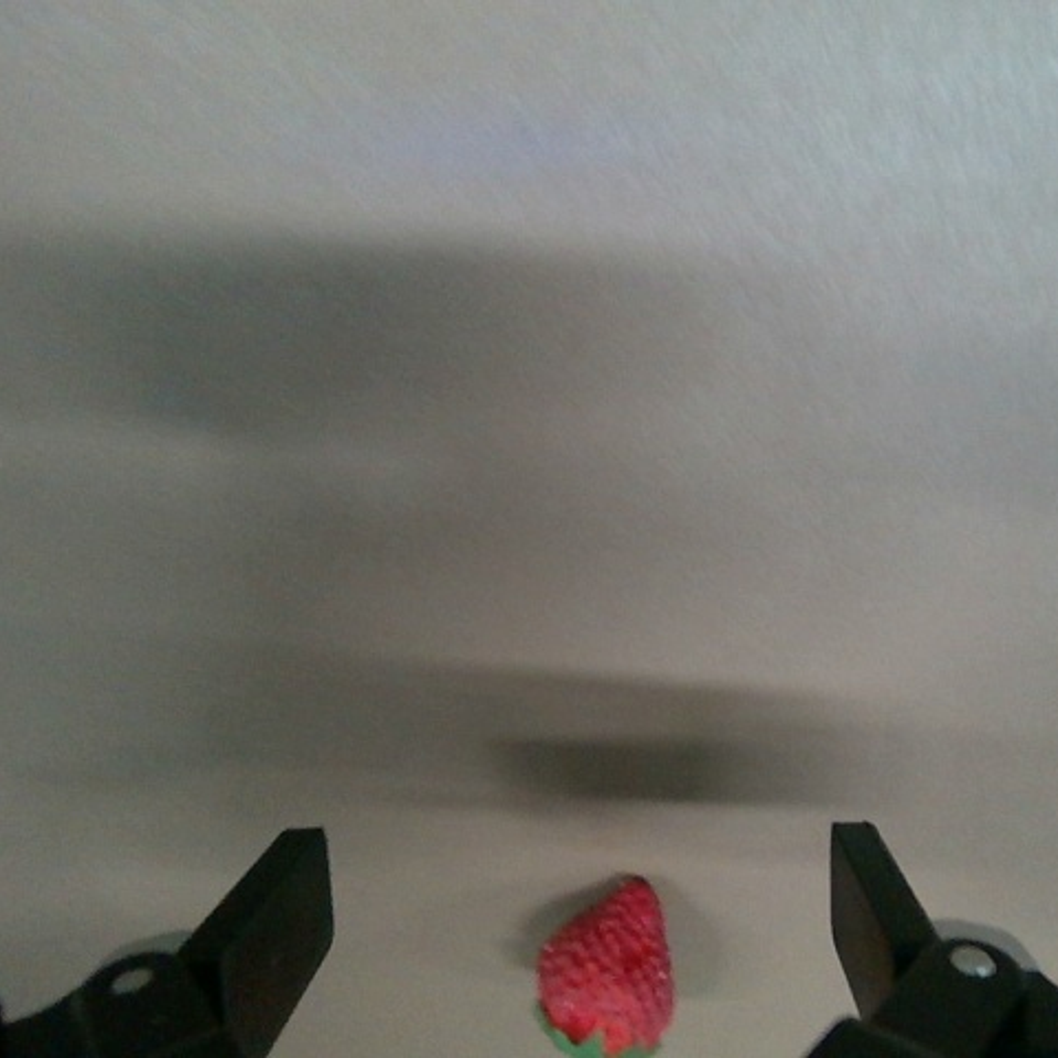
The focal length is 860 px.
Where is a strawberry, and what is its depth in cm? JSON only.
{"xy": [605, 968], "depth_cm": 19.0}
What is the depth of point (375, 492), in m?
0.170
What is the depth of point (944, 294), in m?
0.155
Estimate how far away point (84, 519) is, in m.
0.173
